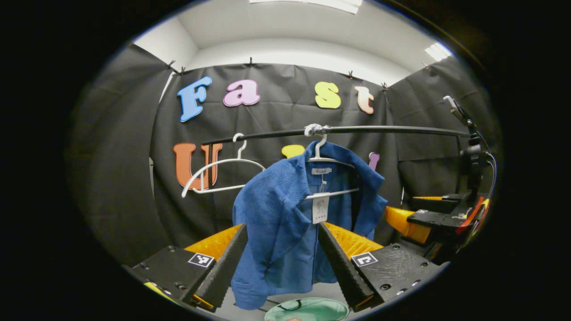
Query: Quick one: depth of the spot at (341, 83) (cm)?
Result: 83 cm.
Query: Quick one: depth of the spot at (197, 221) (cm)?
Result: 61 cm.
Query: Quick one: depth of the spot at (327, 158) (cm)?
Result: 31 cm.
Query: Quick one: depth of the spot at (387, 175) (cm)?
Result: 77 cm.
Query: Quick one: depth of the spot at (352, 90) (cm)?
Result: 83 cm.
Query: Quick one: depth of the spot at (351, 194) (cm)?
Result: 31 cm.
